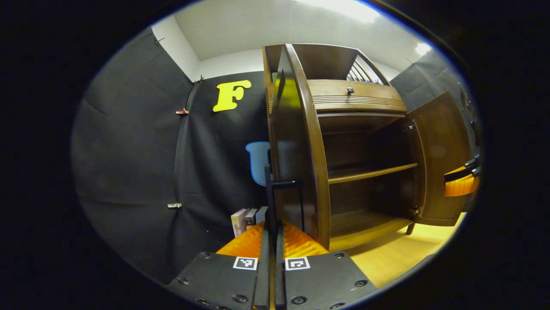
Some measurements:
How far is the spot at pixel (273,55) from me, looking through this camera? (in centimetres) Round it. 62 centimetres.
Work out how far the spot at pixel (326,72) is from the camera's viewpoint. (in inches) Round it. 31 inches.
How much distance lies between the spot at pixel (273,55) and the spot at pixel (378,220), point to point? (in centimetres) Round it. 118 centimetres.
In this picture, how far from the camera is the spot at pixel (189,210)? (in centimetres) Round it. 73 centimetres.
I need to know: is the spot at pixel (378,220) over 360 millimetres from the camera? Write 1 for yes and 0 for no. 1
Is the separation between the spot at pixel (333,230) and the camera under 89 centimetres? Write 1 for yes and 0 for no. 1
